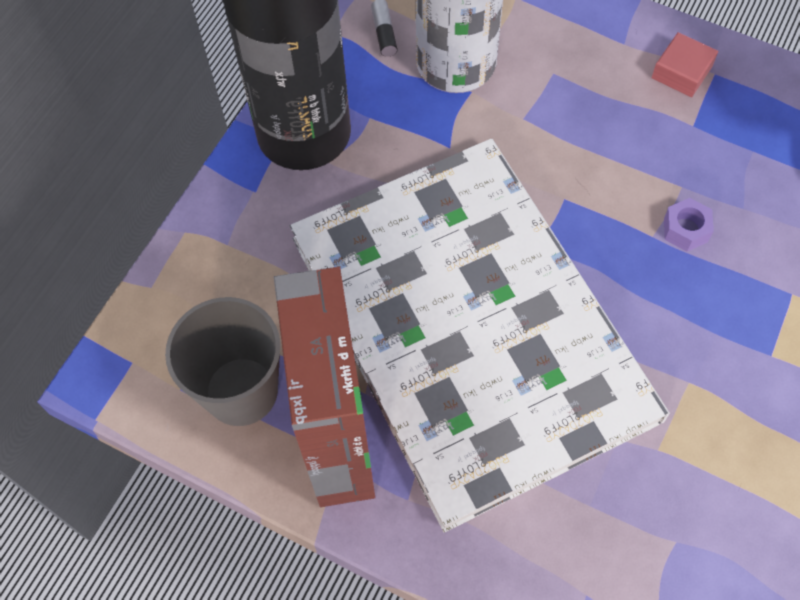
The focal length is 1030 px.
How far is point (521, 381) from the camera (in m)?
0.706
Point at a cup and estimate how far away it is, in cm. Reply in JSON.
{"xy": [226, 359], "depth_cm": 73.0}
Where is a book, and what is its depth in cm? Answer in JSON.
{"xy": [477, 333], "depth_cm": 72.2}
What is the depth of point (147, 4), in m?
1.157
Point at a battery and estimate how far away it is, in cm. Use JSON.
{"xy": [384, 28], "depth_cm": 85.0}
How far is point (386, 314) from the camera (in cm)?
73.0
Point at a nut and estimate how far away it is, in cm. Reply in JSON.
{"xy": [692, 214], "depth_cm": 77.5}
